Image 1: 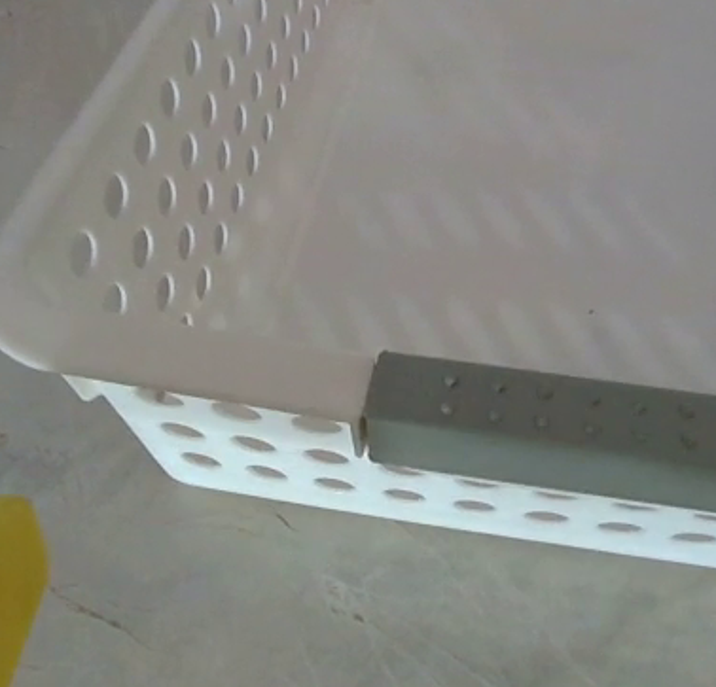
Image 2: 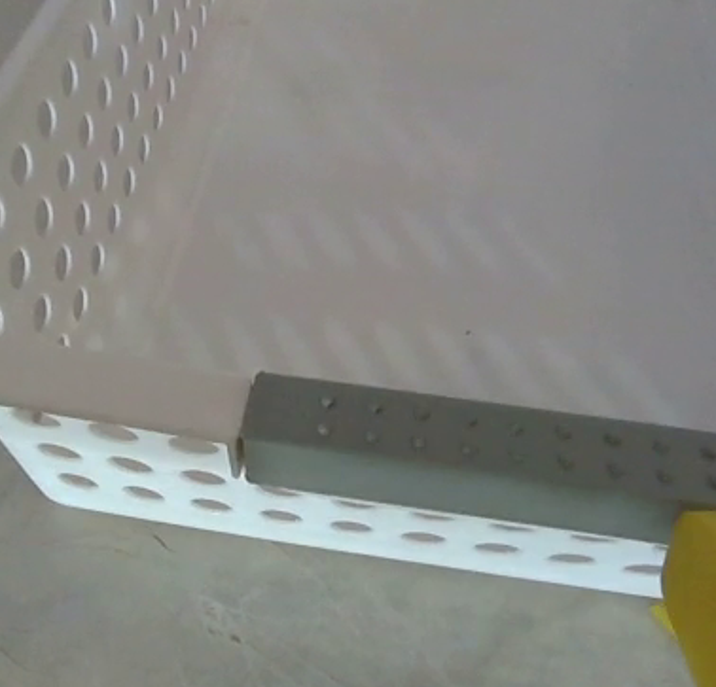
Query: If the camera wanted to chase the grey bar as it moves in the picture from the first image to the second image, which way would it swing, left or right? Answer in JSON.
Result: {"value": "left"}
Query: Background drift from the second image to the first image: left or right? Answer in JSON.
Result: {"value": "right"}
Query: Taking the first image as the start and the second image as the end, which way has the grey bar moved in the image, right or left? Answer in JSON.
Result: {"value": "left"}
